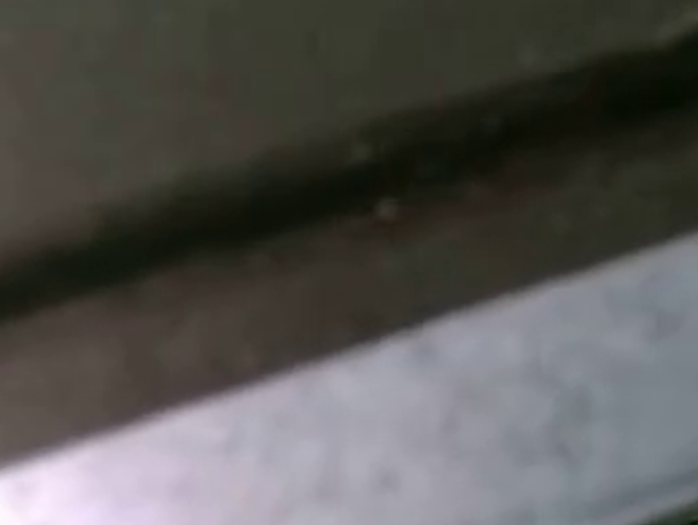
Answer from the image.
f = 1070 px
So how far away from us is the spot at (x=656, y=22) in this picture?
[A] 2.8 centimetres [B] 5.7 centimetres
[A]
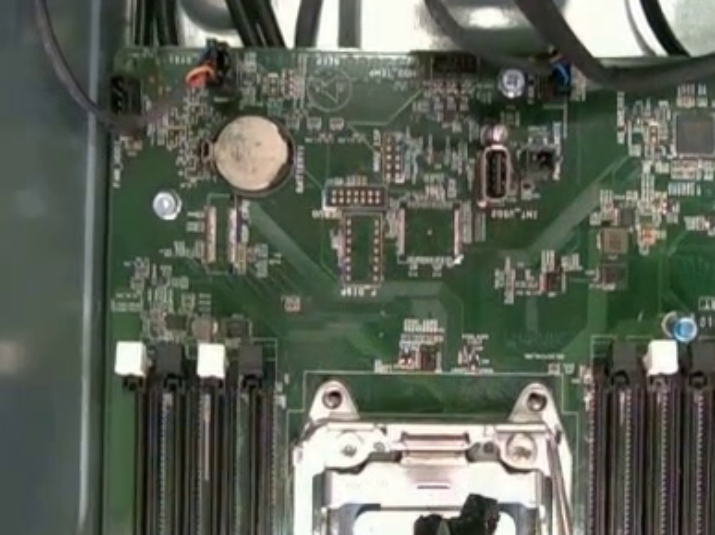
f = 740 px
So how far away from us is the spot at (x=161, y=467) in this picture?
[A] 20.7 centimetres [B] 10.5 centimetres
[A]
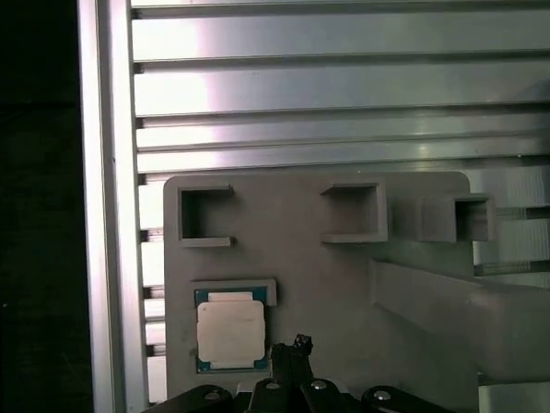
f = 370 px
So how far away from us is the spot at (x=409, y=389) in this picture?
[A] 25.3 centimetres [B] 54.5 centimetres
[A]
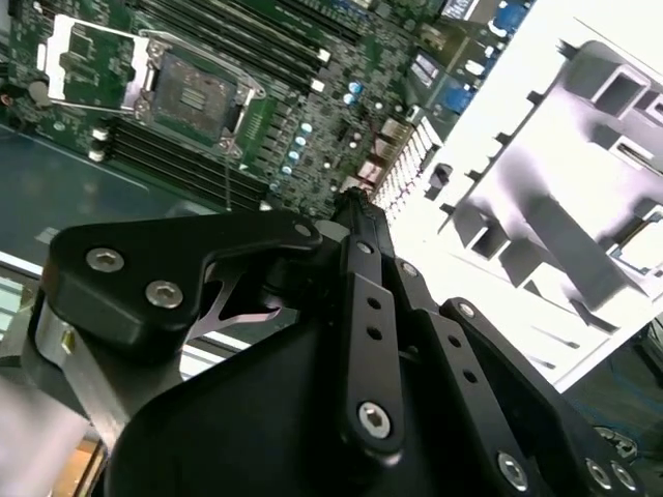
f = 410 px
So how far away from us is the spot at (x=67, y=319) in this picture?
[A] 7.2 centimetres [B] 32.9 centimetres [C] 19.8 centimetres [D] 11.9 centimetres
[A]
